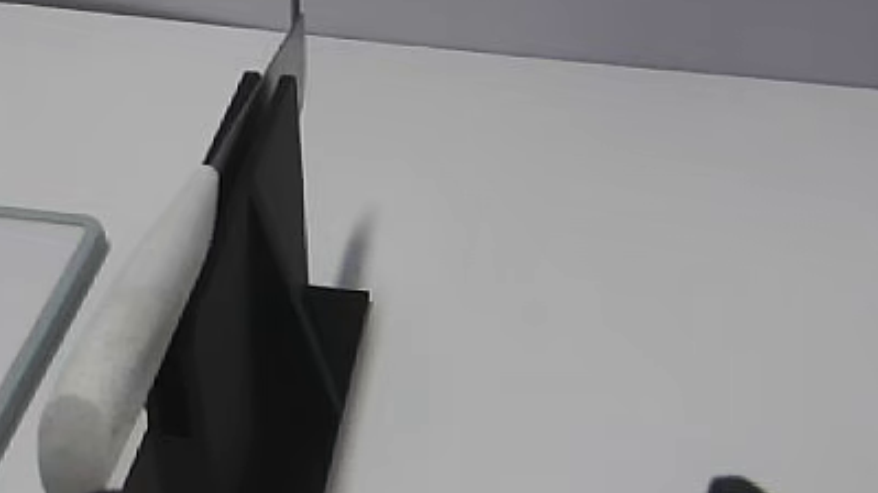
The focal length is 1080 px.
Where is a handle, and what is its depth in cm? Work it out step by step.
Location: (108, 377)
Endpoints: (91, 320), (163, 352)
Apparent span = √((163 - 91)² + (352 - 320)²) = 79 px
Physical span ≈ 2.1 cm
Depth = focal length · physical span / apparent span = 1080 · 2.1 / 79 = 28.7 cm
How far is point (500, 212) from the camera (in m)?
0.57
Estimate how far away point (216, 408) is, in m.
0.36
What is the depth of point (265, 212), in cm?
39.1
